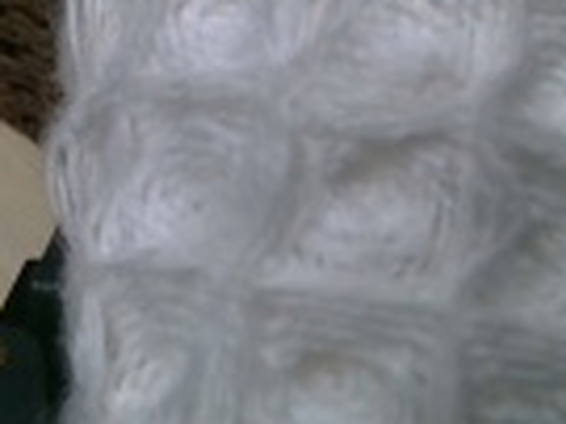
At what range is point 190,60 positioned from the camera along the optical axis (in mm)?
66

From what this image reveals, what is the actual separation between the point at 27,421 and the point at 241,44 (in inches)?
1.25

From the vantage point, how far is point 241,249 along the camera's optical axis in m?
0.06

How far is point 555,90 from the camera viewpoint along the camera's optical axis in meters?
0.07

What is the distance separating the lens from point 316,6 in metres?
0.07

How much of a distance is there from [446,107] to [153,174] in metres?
0.02

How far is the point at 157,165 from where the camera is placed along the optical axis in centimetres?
6.7

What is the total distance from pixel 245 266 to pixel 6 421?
0.02 metres

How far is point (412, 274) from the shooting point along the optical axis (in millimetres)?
62

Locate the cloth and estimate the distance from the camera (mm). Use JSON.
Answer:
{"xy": [383, 157], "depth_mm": 64}

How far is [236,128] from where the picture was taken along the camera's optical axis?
0.214ft

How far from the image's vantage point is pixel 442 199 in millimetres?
63

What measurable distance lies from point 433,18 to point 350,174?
13 mm

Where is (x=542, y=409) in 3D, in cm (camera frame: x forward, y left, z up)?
(6.3, -1.7, -1.3)

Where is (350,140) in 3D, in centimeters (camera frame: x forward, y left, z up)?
(6.4, -0.5, 0.5)
